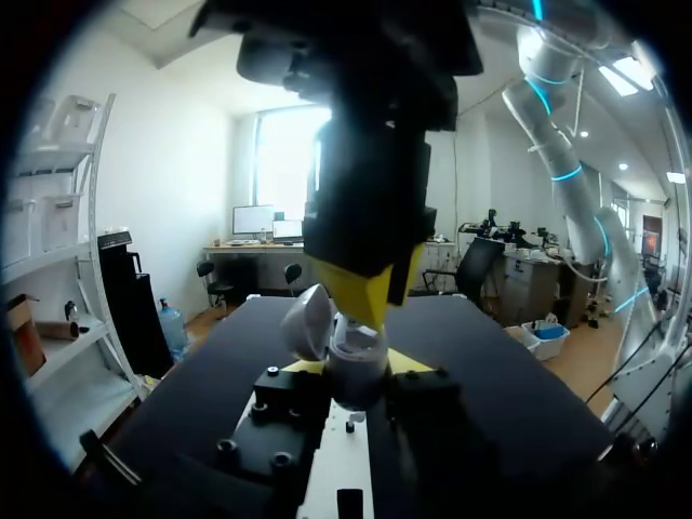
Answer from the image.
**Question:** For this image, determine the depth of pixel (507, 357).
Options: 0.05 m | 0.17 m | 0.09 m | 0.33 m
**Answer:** 0.33 m

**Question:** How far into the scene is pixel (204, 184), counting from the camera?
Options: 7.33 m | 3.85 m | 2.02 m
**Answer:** 2.02 m

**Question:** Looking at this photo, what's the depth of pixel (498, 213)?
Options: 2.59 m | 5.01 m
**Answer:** 2.59 m

